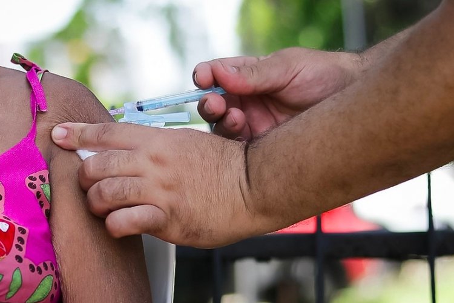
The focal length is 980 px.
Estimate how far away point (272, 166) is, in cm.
71.2
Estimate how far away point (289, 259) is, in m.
0.928
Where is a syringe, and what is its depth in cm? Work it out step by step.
Location: (169, 100)
Endpoints: (109, 113), (224, 89)
Apparent size = sqrt((224 - 109)^2 + (113 - 89)^2) = 117 px
Real size ≈ 10.2 cm
Depth = focal length * real size / apparent size = 980 * 10.2 / 117 = 85.4 cm
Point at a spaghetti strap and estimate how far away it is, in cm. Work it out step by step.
Location: (35, 88)
Endpoints: (25, 57), (34, 138)
Apparent size = sqrt((34 - 25)^2 + (138 - 57)^2) = 81 px
Real size ≈ 6.6 cm
Depth = focal length * real size / apparent size = 980 * 6.6 / 81 = 79.9 cm
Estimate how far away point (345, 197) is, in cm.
70.0
